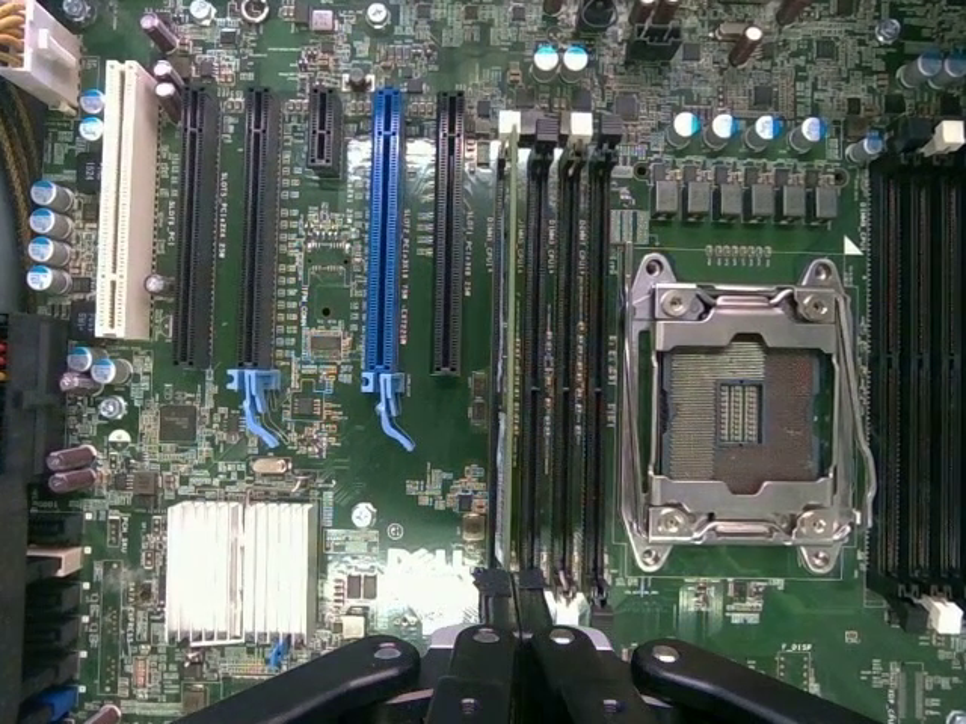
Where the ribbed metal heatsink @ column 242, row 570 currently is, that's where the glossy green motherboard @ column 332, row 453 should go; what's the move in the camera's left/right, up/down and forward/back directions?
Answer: Left by 2.7 centimetres / down by 3.6 centimetres / back by 0.9 centimetres.
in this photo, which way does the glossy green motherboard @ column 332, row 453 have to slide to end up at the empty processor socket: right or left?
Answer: Right.
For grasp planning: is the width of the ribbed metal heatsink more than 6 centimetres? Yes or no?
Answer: No.
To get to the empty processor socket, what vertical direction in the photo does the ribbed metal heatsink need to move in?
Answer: Up.
